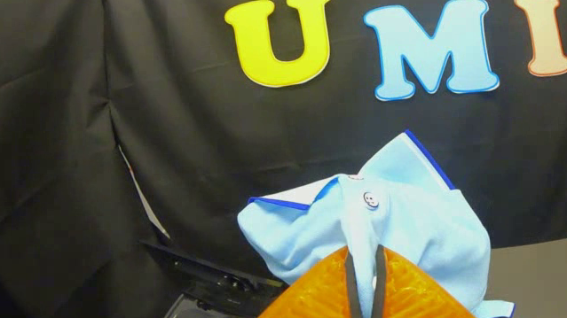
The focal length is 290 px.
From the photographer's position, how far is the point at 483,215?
78.2 centimetres

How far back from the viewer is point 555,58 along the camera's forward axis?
19.64 inches

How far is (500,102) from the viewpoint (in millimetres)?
626

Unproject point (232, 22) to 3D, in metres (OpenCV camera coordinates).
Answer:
(-0.181, -0.455, 0.784)

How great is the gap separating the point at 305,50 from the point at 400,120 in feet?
1.18

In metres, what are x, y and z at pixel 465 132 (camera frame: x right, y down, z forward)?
(0.509, -0.082, 0.702)

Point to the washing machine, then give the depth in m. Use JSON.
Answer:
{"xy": [198, 310], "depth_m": 0.590}

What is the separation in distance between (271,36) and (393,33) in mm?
349

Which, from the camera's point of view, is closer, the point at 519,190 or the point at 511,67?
the point at 511,67

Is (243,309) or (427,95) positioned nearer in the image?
(243,309)

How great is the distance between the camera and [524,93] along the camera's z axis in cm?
58.5

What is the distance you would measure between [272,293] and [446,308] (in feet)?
1.23

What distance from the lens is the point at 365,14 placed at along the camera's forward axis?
0.68m

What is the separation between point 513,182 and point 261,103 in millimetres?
848

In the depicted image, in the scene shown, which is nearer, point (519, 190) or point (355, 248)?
point (355, 248)

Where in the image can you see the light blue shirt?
(384, 217)

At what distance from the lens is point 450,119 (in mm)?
707

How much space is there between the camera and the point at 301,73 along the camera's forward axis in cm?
81.0

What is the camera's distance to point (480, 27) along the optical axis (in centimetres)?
56.7
